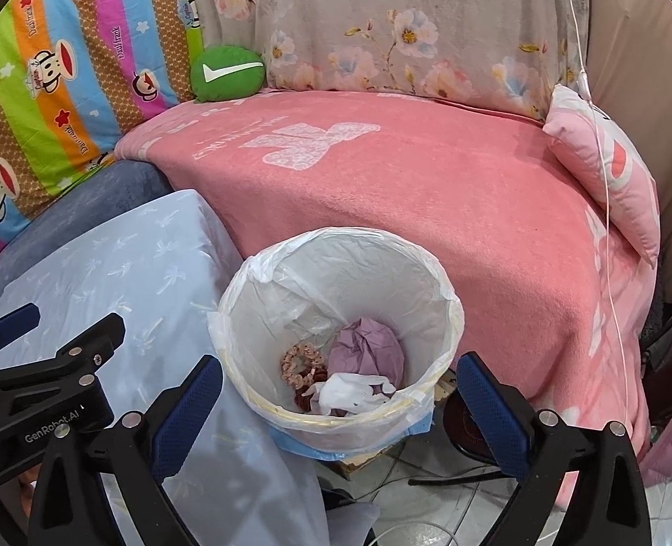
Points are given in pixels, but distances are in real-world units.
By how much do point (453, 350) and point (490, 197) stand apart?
0.843 ft

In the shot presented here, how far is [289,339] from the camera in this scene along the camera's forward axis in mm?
428

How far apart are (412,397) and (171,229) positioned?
44.5 cm

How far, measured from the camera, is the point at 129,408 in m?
0.215

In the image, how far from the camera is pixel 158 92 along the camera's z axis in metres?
0.887

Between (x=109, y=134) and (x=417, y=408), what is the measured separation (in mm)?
1333

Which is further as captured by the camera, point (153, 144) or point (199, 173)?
point (153, 144)

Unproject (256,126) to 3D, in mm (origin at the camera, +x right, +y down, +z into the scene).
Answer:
(-207, -383, 668)

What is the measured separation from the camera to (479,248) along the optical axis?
308 millimetres

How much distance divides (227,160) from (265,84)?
90.2 cm

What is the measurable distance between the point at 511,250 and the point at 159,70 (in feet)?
4.539

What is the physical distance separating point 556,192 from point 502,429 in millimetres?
494

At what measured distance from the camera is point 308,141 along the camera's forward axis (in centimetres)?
54.1

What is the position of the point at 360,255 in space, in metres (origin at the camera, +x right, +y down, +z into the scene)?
(0.033, -0.023, 0.384)

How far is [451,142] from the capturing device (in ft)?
1.694

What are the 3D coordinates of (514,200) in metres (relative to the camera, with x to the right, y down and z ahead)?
(0.267, -0.110, 0.365)

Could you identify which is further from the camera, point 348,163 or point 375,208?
point 348,163

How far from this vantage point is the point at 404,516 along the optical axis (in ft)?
2.095

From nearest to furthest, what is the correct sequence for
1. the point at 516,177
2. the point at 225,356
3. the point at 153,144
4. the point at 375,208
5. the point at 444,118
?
the point at 225,356, the point at 375,208, the point at 516,177, the point at 444,118, the point at 153,144

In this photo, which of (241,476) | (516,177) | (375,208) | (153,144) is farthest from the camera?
(153,144)

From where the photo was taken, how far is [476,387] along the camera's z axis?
0.090 metres

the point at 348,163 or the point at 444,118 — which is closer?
the point at 348,163

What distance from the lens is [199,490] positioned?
167mm
